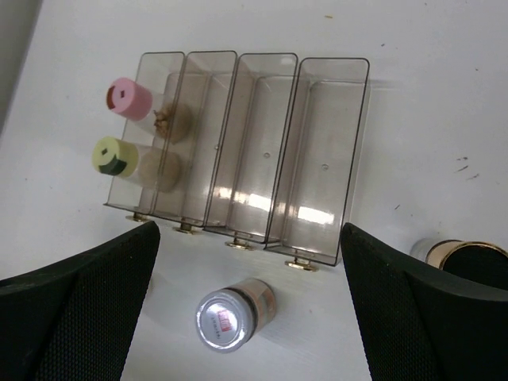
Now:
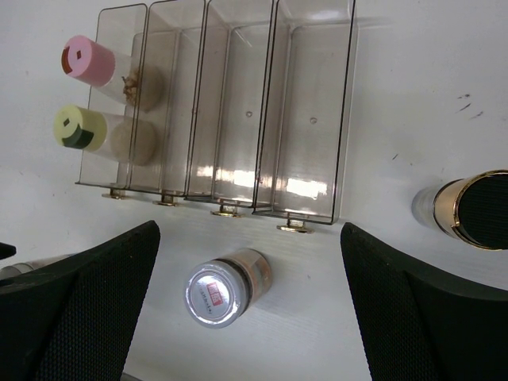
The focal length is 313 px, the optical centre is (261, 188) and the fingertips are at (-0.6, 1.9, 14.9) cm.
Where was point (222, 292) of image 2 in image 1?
[230, 319]
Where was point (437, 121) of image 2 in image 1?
[437, 179]
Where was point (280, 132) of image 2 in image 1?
[294, 174]
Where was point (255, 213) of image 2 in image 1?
[266, 249]
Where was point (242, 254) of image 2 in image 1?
[250, 284]
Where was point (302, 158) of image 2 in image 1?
[313, 200]
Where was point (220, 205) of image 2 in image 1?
[234, 237]
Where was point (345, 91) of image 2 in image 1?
[356, 143]
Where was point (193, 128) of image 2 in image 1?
[216, 163]
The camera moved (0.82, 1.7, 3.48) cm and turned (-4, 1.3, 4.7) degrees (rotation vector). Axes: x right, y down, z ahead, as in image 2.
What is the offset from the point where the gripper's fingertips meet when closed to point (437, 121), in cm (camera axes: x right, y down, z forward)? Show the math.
Same point in image 1: (437, 179)
Lens distortion: small
With the camera's turn undone = (437, 179) rotated by (4, -1.3, -4.7) degrees = (427, 143)
Parallax in y = 143 - 121 = 22 px
Pixels from centre = 143 - 188 = -45 px
Depth = (focal length * move down - pixels from centre * move ahead) / parallax = (313 * 1.7 - (-45) * 3.48) / 22 = (532.1 - (-156.6)) / 22 = 688.7 / 22 = 31.3 cm
Right of the camera: about 17.9 cm
Down from the camera: about -6.7 cm
Offset = (right, down, depth) - fingertips = (17.9, -6.7, 31.3) - (-0.6, 1.9, 14.9) = (18.5, -8.6, 16.4) cm
Would closing now pinch that exact spot? no
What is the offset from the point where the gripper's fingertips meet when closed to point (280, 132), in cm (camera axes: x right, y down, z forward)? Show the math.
Same point in image 1: (294, 174)
Lens distortion: small
With the camera's turn undone = (294, 174) rotated by (4, -1.3, -4.7) degrees = (285, 150)
Parallax in y = 150 - 132 = 18 px
Pixels from centre = 150 - 188 = -38 px
Depth = (focal length * move down - pixels from centre * move ahead) / parallax = (313 * 1.7 - (-38) * 3.48) / 18 = (532.1 - (-132.24)) / 18 = 664.34 / 18 = 36.9 cm
Right of the camera = (x - centre x) * depth / focal length = (280 - 261) * 36.9 / 313 = 2.2 cm
Down from the camera = (y - centre y) * depth / focal length = (132 - 188) * 36.9 / 313 = -6.6 cm
Offset = (right, down, depth) - fingertips = (2.2, -6.6, 36.9) - (-0.6, 1.9, 14.9) = (2.8, -8.5, 22.0) cm
Would closing now pinch that exact spot? no
